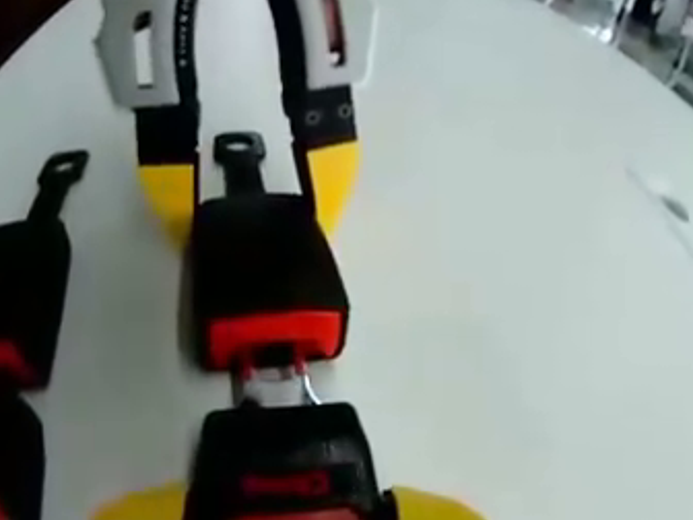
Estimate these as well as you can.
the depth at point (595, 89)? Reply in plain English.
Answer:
In this image, the depth of point (595, 89) is roughly 19.5 in.
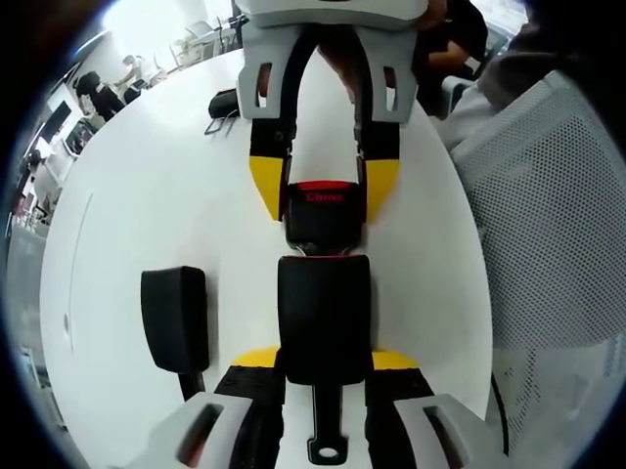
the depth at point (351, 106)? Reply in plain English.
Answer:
In this image, the depth of point (351, 106) is roughly 7.7 in.
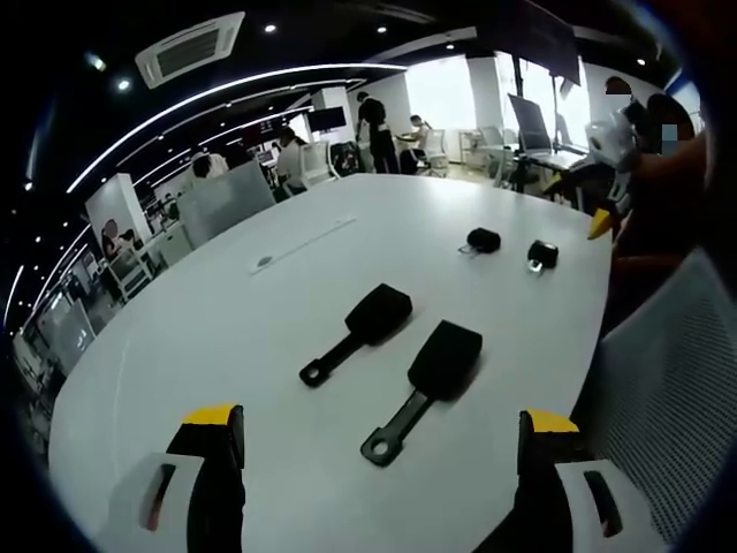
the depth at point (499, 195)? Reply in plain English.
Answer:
In this image, the depth of point (499, 195) is roughly 24.3 in.
